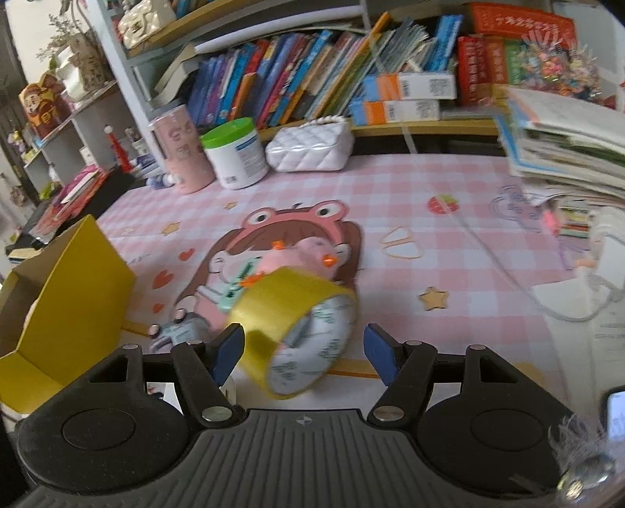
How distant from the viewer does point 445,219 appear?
11.55 inches

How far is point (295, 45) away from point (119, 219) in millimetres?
515

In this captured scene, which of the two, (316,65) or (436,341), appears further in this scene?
(316,65)

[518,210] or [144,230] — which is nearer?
[518,210]

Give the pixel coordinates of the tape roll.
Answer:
[297, 328]

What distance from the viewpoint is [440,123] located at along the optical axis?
1.277 ft

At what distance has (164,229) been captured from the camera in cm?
44.8

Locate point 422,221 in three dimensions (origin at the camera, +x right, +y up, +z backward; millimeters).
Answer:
(131, 42, -300)

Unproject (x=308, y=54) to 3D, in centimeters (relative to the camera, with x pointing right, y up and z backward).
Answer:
(0.9, 36.0, -42.1)

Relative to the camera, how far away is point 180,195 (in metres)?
0.533

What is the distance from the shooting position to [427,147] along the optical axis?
418 millimetres

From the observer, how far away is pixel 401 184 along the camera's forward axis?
1.181ft

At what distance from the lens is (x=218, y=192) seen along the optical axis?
48.6 cm

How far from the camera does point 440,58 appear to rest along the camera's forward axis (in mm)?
358

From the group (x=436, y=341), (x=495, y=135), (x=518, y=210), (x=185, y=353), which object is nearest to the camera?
(x=185, y=353)

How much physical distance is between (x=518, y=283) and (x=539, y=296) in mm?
24

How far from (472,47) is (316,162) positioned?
337 millimetres

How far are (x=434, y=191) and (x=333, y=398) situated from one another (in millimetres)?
273
